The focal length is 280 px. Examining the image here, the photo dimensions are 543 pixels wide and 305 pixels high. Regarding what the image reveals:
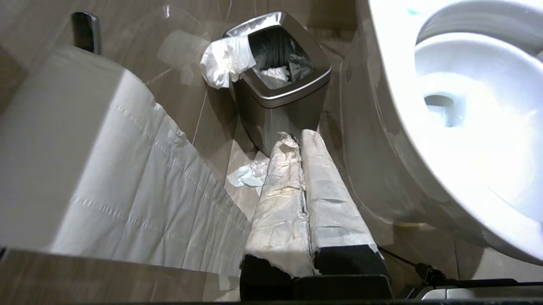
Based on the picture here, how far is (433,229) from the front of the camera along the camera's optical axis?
0.71 metres

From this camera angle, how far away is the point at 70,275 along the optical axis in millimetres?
249

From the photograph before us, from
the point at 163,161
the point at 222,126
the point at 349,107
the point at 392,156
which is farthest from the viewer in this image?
the point at 349,107

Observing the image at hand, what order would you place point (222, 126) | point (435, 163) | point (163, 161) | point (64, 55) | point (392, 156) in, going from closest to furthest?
point (64, 55) < point (163, 161) < point (435, 163) < point (392, 156) < point (222, 126)

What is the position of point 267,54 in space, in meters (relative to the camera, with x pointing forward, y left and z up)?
(0.683, 0.011, 0.250)

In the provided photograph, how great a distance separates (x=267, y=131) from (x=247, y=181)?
7.42 inches

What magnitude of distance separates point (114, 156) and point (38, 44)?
0.12 metres

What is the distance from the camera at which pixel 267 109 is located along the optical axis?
552 millimetres

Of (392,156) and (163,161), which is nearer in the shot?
(163,161)

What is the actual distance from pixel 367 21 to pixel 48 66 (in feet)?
1.48

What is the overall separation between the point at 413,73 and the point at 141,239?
1.306 ft

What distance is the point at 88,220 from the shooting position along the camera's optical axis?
5.32 inches

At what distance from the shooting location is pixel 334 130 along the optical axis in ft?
2.77

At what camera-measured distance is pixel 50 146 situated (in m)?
0.13

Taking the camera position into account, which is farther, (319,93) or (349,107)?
(349,107)

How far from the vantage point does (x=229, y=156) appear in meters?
0.80

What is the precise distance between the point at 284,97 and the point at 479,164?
0.37 m

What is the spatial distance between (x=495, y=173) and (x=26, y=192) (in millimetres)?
599

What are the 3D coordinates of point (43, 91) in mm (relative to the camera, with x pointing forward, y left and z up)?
(137, 113, 32)

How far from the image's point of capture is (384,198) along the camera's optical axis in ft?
2.25

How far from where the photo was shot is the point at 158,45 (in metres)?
0.36

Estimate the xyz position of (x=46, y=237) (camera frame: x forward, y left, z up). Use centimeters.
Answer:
(11.8, 9.6, -3.5)

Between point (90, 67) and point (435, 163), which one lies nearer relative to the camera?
point (90, 67)
